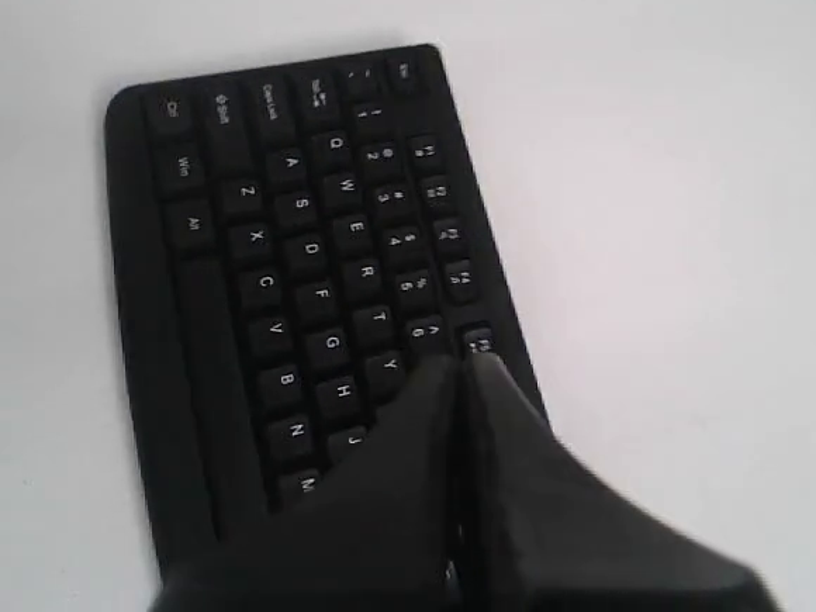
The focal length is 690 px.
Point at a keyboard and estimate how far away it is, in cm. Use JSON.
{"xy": [304, 249], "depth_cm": 26.7}
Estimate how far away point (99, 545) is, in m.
0.24
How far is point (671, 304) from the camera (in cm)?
31.4
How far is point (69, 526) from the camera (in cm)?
24.5
